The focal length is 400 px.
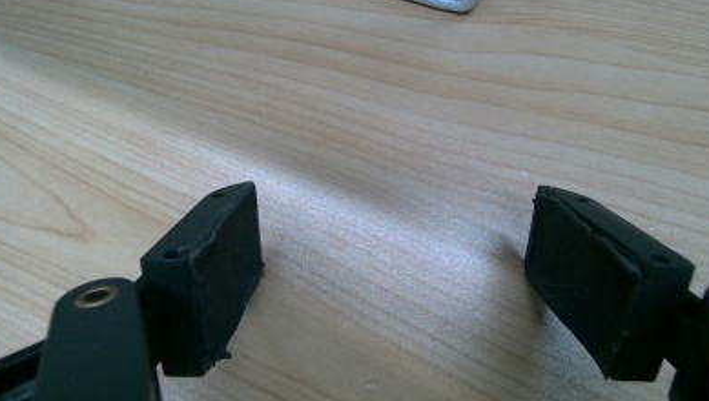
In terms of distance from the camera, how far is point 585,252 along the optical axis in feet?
0.227

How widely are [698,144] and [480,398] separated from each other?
0.106 m

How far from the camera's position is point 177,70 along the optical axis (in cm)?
13.8

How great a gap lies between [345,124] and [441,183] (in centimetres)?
3.6

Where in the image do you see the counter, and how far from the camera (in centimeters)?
(387, 95), 13.1 centimeters

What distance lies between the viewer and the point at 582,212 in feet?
0.241

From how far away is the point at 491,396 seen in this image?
0.294 feet

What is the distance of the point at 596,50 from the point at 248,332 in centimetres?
14.9

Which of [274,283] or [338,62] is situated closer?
[274,283]

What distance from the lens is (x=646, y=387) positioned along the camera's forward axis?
8.7 cm

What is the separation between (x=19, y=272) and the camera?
0.105m

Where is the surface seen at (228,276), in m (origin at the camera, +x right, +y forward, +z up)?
(-0.024, 0.075, -0.014)

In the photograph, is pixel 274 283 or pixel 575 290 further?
pixel 274 283

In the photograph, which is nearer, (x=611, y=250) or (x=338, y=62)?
(x=611, y=250)

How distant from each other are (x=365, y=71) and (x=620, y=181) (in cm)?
8.7

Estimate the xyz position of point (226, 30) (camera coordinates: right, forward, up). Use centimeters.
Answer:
(-4.7, 14.7, 6.3)

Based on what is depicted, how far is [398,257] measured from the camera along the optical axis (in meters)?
0.105

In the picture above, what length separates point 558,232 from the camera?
0.078 m
